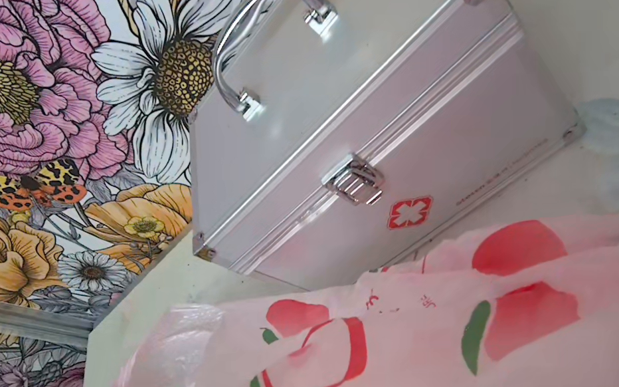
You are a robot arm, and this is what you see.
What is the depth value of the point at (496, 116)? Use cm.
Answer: 29.8
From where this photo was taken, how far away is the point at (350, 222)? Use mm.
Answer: 344
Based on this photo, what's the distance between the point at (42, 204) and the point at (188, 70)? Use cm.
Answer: 32.9
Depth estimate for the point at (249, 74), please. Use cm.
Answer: 37.5
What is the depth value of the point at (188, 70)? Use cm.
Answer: 57.6
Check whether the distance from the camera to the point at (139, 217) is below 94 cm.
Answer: yes
